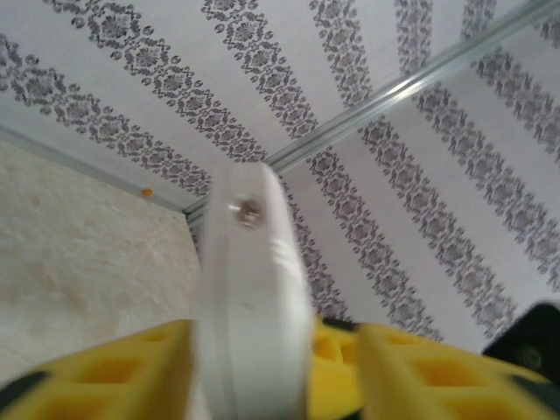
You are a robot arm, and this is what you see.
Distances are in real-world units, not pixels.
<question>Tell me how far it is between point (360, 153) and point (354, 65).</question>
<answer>~190 mm</answer>
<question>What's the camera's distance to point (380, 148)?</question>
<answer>~756 mm</answer>
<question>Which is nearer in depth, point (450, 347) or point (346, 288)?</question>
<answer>Point (450, 347)</answer>
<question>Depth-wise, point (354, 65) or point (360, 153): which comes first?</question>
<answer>Point (354, 65)</answer>
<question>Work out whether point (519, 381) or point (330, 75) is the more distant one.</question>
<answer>Point (330, 75)</answer>
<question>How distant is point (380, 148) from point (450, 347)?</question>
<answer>~728 mm</answer>
